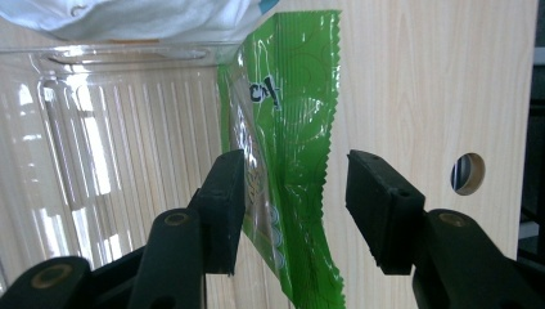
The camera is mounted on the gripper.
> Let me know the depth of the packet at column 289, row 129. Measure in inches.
The packet at column 289, row 129 sits about 3.2 in away.
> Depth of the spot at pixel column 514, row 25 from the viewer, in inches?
11.6 in from the camera.
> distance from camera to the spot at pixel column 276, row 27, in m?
Somewhere near 0.075 m.
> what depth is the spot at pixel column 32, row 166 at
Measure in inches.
8.0 in or so.
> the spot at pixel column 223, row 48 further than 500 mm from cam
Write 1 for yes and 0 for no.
0
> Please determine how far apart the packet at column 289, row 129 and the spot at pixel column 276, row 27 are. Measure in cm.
They're about 2.8 cm apart.
